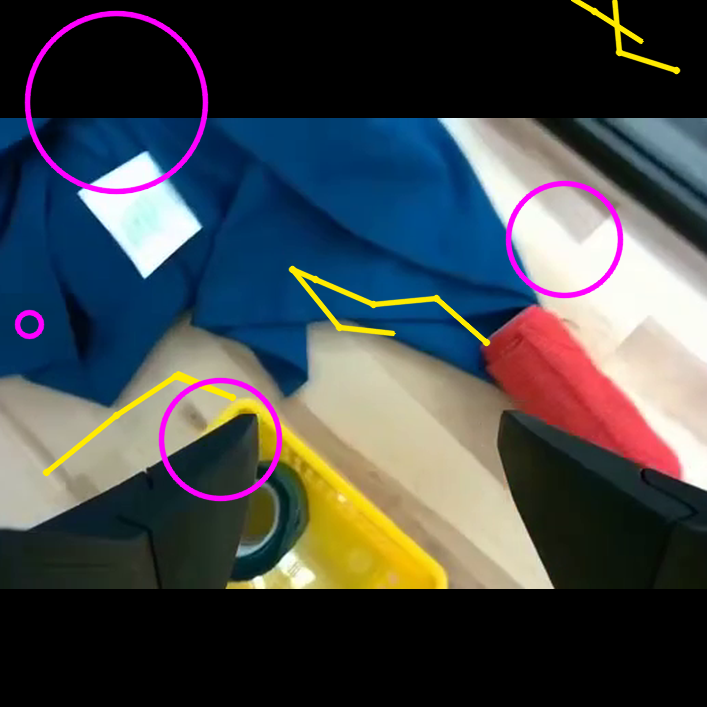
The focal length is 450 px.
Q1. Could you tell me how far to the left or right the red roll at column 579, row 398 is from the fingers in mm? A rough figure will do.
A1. 99 mm right

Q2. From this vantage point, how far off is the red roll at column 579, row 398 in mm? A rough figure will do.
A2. ~209 mm

